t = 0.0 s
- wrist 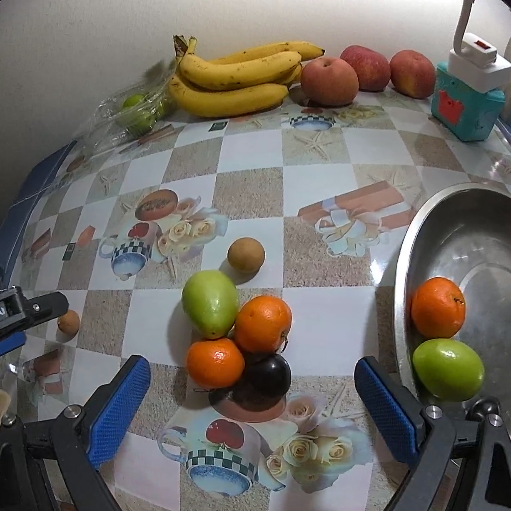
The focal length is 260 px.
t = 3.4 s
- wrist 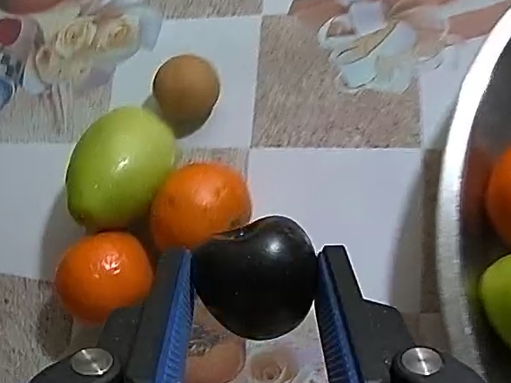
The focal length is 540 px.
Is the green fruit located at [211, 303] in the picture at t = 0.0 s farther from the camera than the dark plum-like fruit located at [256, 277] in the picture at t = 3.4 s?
Yes.
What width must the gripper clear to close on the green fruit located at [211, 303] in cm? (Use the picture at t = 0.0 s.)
3.5 centimeters.
